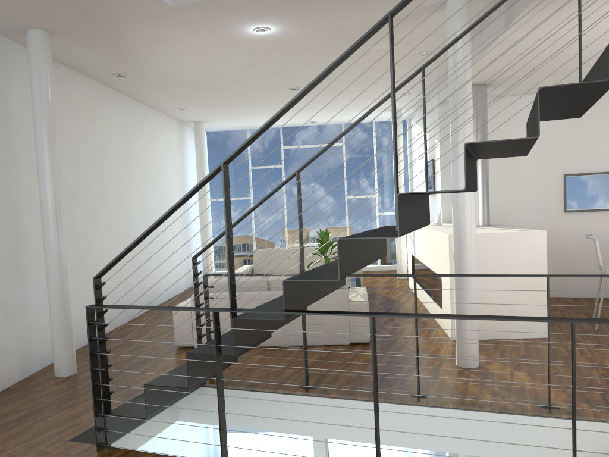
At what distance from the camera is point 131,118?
5847 millimetres

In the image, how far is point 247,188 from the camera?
8.72 meters

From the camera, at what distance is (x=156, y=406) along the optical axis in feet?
8.41

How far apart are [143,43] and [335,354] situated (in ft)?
9.04

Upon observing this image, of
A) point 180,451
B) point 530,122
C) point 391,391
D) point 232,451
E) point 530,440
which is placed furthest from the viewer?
point 232,451

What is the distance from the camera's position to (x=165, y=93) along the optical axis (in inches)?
224

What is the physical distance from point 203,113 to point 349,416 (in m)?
5.06

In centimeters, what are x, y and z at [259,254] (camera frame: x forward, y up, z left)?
(700, -17, 60)

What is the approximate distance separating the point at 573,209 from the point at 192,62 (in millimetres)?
4192

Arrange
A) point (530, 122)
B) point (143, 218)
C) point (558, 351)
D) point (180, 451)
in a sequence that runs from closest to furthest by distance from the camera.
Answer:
point (530, 122) < point (558, 351) < point (143, 218) < point (180, 451)

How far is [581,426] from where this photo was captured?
8.79 ft

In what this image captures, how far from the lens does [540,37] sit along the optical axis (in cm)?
362

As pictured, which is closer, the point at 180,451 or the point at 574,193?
the point at 574,193

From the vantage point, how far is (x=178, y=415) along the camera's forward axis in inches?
140

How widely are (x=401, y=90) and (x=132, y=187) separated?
3.24 meters

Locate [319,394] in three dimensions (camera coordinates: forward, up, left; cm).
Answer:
(317, -91, -9)

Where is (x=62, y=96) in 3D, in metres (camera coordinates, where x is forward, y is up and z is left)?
(4.42, 1.22, 2.03)

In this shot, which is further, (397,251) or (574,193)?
(397,251)

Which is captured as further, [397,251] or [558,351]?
[397,251]

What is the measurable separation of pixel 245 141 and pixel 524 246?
2.78m

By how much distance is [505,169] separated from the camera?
5.80 metres

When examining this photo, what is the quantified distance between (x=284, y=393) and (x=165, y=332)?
6.80 ft

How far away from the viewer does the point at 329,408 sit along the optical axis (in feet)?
10.3
